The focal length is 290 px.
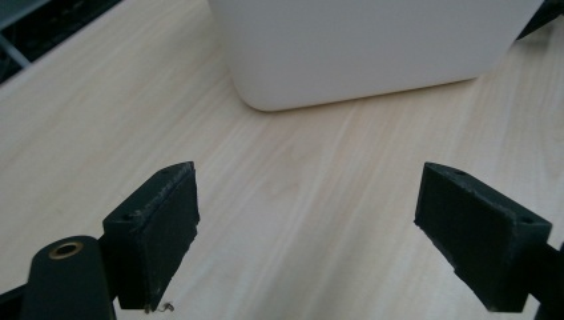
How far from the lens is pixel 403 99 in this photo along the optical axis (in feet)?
0.881

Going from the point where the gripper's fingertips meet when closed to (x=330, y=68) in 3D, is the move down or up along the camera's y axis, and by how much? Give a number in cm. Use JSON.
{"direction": "up", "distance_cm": 7.9}

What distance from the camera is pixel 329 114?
26.7cm

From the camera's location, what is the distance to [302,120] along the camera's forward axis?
0.266m

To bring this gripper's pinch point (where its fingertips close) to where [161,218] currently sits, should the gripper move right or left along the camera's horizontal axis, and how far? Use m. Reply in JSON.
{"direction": "left", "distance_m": 0.041}

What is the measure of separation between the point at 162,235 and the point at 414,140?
226 millimetres

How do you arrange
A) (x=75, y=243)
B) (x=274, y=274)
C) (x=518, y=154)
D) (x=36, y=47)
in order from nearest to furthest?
1. (x=75, y=243)
2. (x=274, y=274)
3. (x=518, y=154)
4. (x=36, y=47)

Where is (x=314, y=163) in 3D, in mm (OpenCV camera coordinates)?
(28, 3, 242)

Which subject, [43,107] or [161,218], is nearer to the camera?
[161,218]

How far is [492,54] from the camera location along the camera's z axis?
0.237 m

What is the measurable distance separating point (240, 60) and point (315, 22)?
0.065m

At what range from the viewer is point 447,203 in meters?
0.083

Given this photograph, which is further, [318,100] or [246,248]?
[318,100]

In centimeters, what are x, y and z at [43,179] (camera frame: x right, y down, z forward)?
(-21.6, 1.8, 26.0)

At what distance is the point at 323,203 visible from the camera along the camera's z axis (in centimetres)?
22.2

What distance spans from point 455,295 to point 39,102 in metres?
0.427

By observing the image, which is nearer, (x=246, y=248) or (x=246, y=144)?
(x=246, y=248)

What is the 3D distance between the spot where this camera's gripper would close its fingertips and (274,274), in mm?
114

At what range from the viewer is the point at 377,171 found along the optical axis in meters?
0.233

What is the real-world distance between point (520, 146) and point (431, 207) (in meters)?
0.206

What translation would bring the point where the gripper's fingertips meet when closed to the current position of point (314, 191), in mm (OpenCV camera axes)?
(16, 18, 116)

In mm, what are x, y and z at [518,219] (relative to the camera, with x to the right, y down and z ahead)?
(53, 13, 63)

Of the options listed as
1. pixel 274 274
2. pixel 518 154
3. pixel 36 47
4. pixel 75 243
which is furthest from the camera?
pixel 36 47

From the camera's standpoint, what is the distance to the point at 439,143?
0.788 ft

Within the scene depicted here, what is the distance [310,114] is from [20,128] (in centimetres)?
29.9

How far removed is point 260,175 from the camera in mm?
241
